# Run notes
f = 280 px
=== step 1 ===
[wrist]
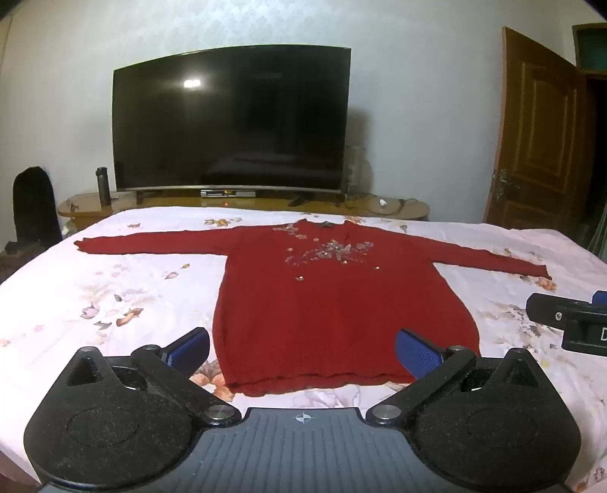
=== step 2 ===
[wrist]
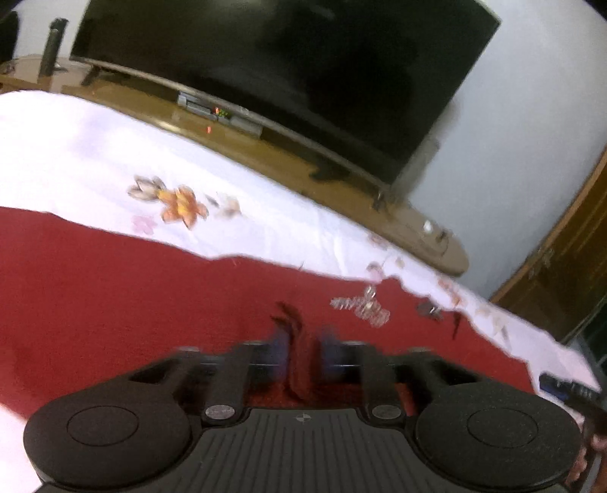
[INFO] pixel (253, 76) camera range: 0.63 meters.
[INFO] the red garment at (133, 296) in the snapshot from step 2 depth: 0.13 meters.
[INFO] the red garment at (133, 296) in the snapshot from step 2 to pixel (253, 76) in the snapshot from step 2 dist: 0.71 meters.
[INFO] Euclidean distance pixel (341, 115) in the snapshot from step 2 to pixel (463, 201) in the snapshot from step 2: 0.70 meters.
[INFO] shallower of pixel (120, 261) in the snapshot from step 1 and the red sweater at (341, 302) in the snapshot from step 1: The red sweater at (341, 302) in the snapshot from step 1.
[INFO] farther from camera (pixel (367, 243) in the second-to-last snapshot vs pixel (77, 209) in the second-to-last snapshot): Pixel (77, 209) in the second-to-last snapshot.
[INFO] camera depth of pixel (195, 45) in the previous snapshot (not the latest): 1.15 meters.
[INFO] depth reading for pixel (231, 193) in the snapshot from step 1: 1.29 meters.
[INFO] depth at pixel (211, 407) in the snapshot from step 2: 0.06 meters.
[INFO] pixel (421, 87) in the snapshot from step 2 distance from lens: 0.62 meters.
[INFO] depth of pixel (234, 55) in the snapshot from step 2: 0.59 meters.
